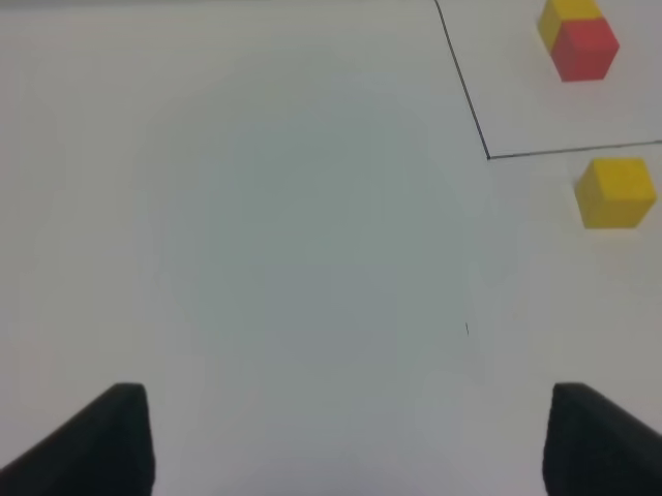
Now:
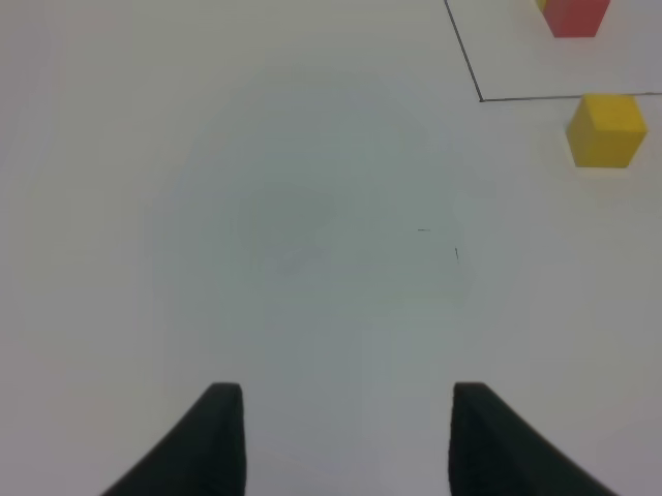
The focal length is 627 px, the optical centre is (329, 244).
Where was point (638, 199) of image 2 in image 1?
[648, 267]
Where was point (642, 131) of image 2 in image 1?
[651, 198]
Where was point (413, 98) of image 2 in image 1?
[420, 158]
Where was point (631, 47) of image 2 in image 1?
[640, 86]
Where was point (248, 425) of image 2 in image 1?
out of view
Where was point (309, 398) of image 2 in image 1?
out of view
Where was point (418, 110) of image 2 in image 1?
[426, 171]
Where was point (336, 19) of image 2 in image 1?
[340, 67]
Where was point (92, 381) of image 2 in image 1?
out of view
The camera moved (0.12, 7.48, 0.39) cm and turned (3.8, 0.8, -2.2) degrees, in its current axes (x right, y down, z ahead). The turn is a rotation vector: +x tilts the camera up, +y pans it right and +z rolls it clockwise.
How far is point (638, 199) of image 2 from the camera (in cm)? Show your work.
Match in image 1: (648, 267)
Lens distortion: small
Corrected for the turn = (648, 267) rotated by (-3.8, -0.8, 2.2) degrees = (637, 321)
Parallax in y = 321 - 199 = 122 px
Pixels from centre = 321 - 244 = 77 px
Depth = (focal length * move down - pixels from centre * move ahead) / parallax = (627 * 7.48 - 77 * 0.39) / 122 = (4689.96 - 30.03) / 122 = 4659.93 / 122 = 38.2 cm
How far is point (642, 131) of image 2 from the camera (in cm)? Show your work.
Match in image 1: (651, 198)
Lens distortion: small
Corrected for the turn = (651, 198) rotated by (-3.8, -0.8, 2.2) degrees = (640, 252)
Parallax in y = 252 - 131 = 121 px
Pixels from centre = 252 - 244 = 8 px
Depth = (focal length * move down - pixels from centre * move ahead) / parallax = (627 * 7.48 - 8 * 0.39) / 121 = (4689.96 - 3.12) / 121 = 4686.84 / 121 = 38.7 cm
